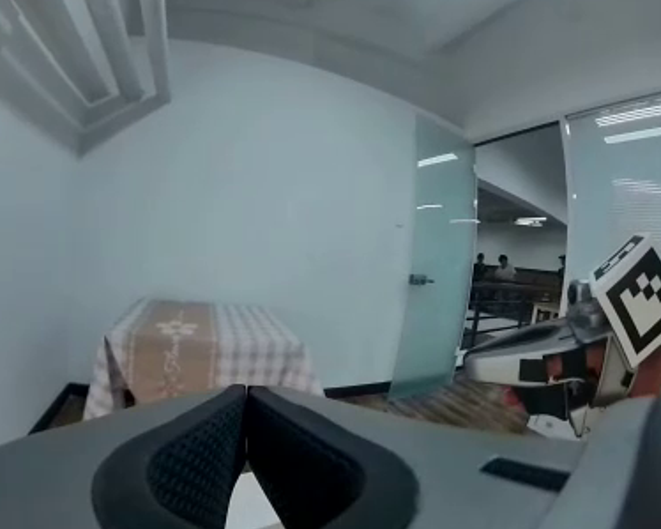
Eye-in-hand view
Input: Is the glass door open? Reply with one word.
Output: Yes
Input: Along the viewing direction, how far away is point [83, 23] (cm)?
Output: 52.9
Input: Say the depth of the table seen at [205, 349]. [cm]
Output: 89.4
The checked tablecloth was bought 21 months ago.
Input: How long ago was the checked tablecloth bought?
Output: 21 months ago
Input: How far is point [83, 23] away from point [458, 206] (cm)?
Output: 292.6
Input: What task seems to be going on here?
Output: The gripper is closed and not holding anything clear, so the exact task can't be told from this photo.
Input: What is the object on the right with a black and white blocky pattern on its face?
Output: It is a white panel with a square black and white marker printed on it.
